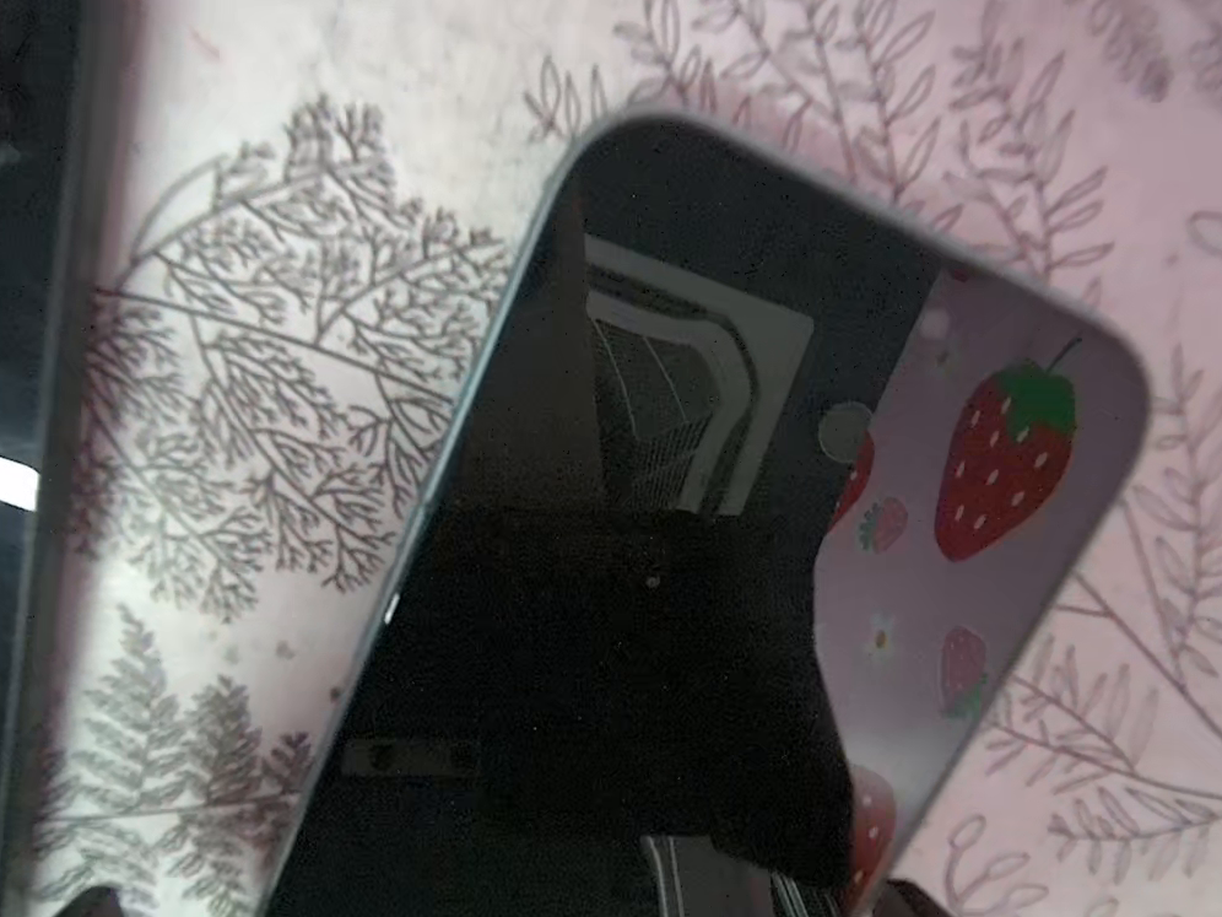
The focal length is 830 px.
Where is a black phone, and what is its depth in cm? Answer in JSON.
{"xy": [795, 446], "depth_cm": 9.5}
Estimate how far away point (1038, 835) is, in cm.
11.3
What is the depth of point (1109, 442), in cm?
9.3
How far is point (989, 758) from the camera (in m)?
0.11
